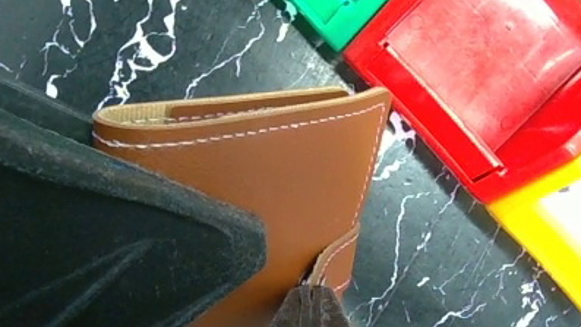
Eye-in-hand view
Operator: how much do we shift the wrist sideways to center the fingers on the card holder at <290, 156>
In centimeters, please.
Robot: 0.5 centimetres to the left.
Operator: What's the forward offset of the card holder at <290, 156> from the fingertips along the tool axis, in centimeters?
Robot: 1.3 centimetres.
